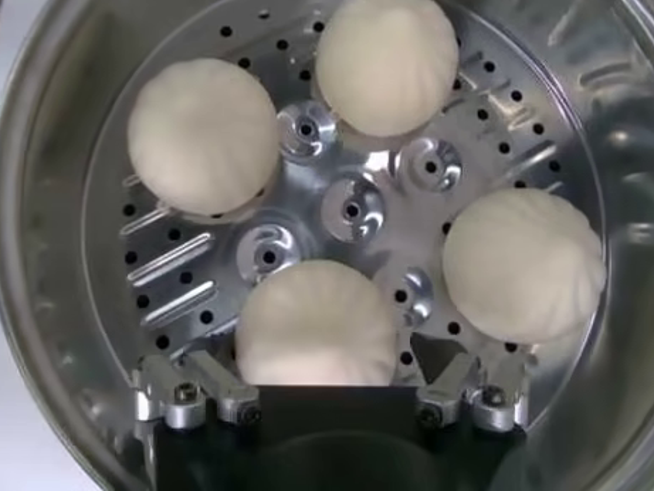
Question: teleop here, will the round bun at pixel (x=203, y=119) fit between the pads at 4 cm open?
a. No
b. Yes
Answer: a.

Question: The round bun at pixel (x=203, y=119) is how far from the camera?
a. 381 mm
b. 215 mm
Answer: b.

